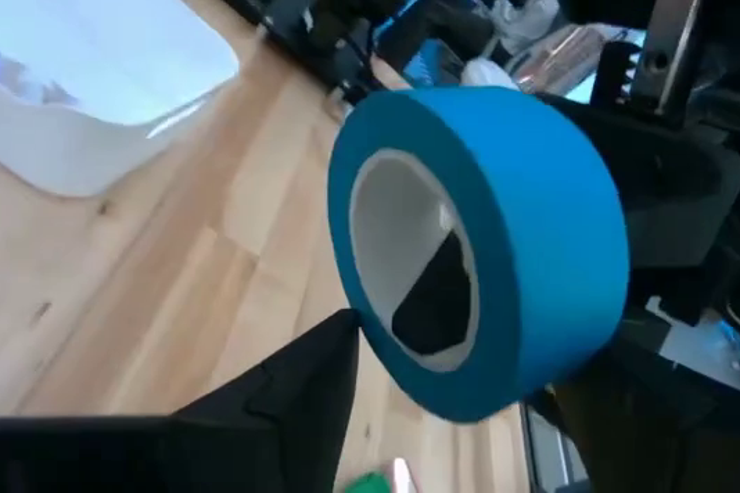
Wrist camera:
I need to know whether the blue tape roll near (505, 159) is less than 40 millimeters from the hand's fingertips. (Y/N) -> N.
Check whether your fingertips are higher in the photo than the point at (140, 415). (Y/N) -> Y.
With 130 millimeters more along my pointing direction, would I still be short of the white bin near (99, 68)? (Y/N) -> Y.
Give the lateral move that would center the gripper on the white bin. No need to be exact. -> Left 242 millimeters.
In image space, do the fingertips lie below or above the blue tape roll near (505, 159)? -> Below.
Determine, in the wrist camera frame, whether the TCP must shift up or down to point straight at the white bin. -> Up.
